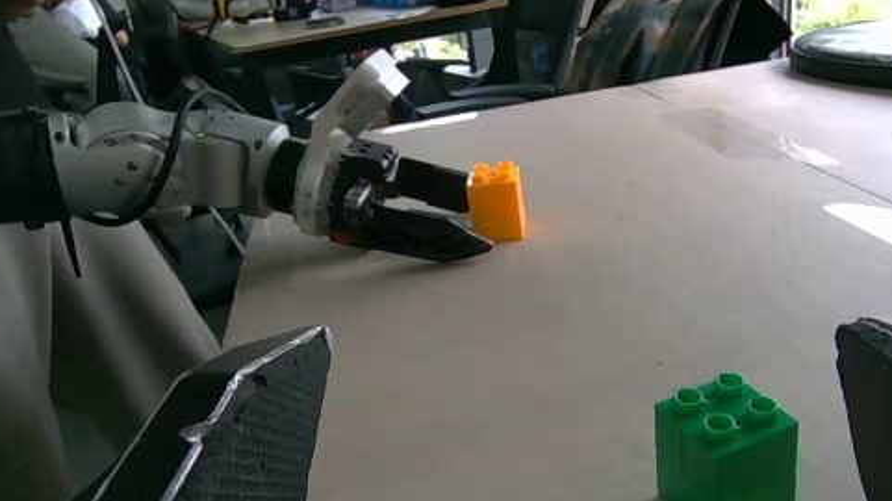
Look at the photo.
**Question:** If the column index for the green cube located at (726, 440) were accidentally copied from the yellow-orange cube located at (494, 186), would it be too large or too small, with columns numbered left to right?
**Answer:** Too small.

**Question:** From the camera's view, does putting your hand on the left side of the green cube located at (726, 440) and pushing move the green cube located at (726, 440) toward the yellow-orange cube located at (494, 186)?
**Answer:** No.

